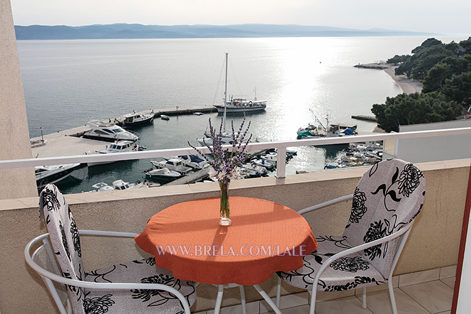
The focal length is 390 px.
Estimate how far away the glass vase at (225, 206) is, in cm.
162.7
